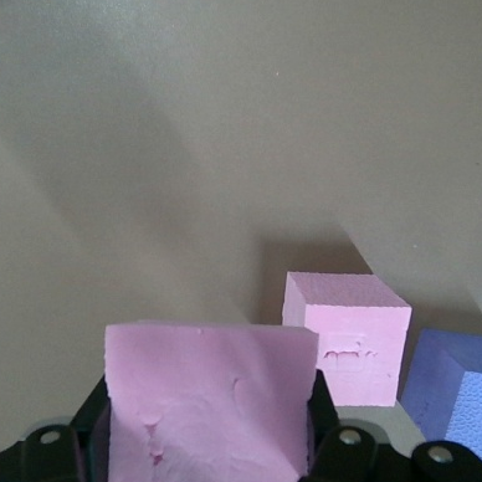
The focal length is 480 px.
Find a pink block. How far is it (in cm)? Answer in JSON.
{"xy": [347, 334], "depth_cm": 26.9}
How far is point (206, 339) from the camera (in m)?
0.135
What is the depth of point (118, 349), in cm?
13.5
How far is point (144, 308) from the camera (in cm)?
31.8
